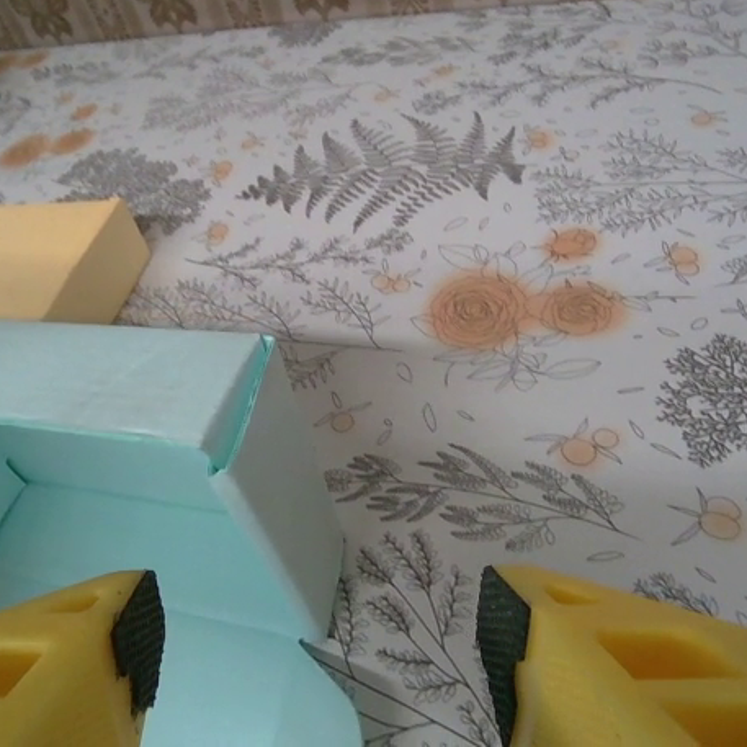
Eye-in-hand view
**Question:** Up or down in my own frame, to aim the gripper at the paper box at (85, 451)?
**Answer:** down

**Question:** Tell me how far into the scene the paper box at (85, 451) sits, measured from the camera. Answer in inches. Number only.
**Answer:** 9.1

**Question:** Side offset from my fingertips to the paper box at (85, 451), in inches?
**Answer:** 3.3 left

